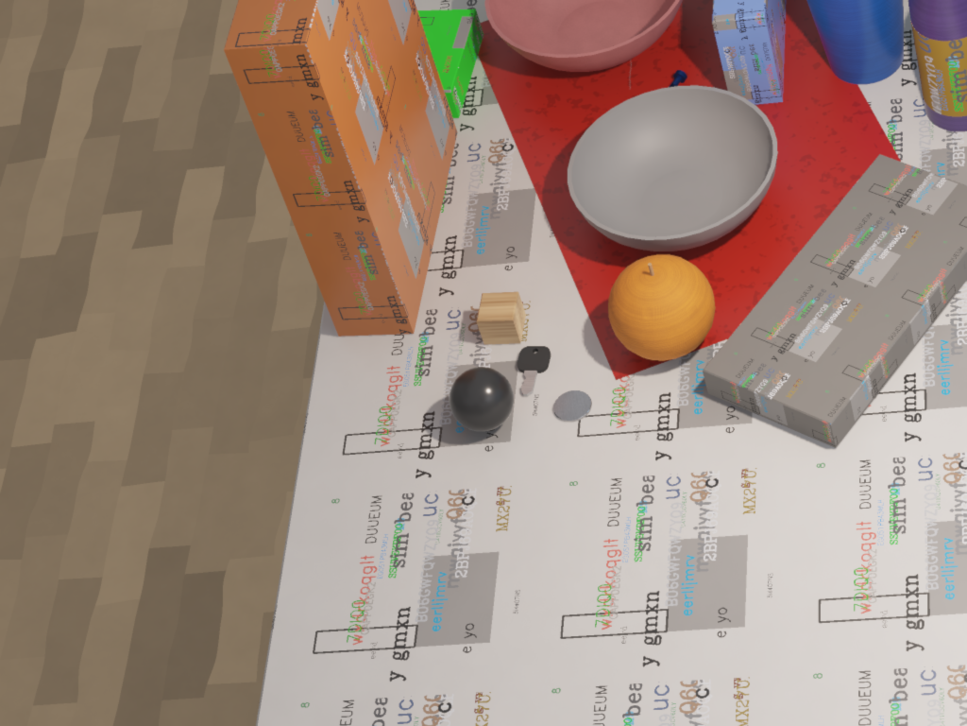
The distance between the lens and the box located at (x=849, y=303) is 6 ft.
The bowl located at (x=673, y=167) is at a depth of 7 ft.
Looking through the camera, the ball located at (x=481, y=399) is about 6 ft away.
